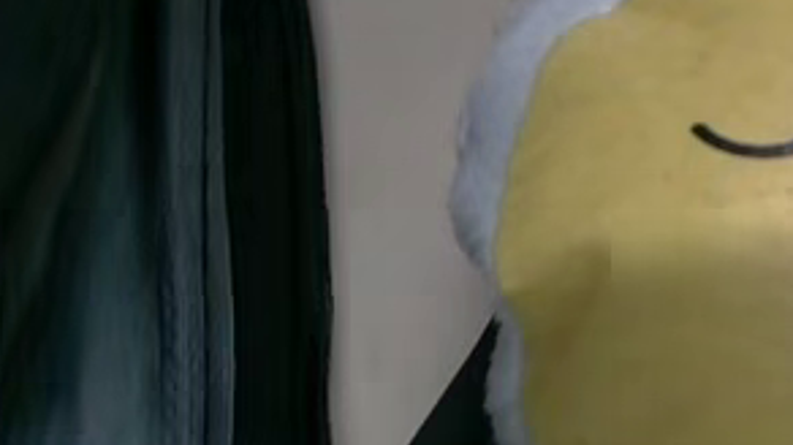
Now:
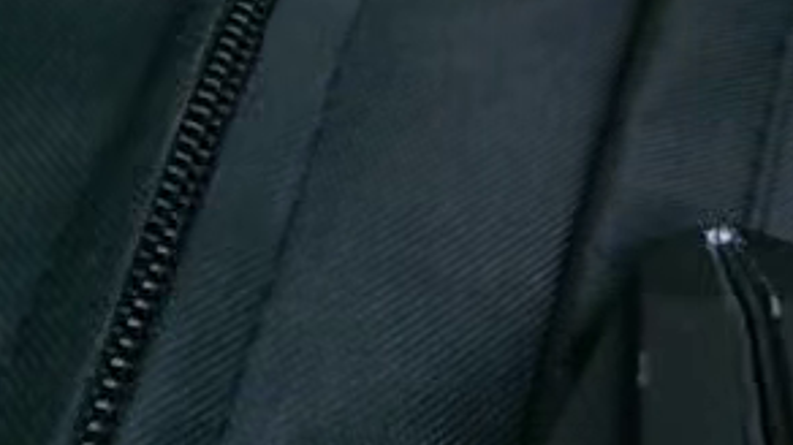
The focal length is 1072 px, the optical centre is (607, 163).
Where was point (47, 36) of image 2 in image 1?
out of view
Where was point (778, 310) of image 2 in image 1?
on the gripper
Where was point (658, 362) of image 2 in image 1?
on the gripper
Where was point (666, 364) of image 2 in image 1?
on the gripper
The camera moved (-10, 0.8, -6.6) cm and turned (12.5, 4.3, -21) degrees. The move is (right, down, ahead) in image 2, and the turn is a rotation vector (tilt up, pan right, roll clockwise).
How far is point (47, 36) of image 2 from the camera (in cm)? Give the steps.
Match in image 1: out of view, so can't triangulate
Depth by eye ≈ 10.4 cm
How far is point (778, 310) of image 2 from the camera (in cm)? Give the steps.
Match in image 1: it moves with the camera, so can't triangulate
Depth by eye ≈ 7.5 cm
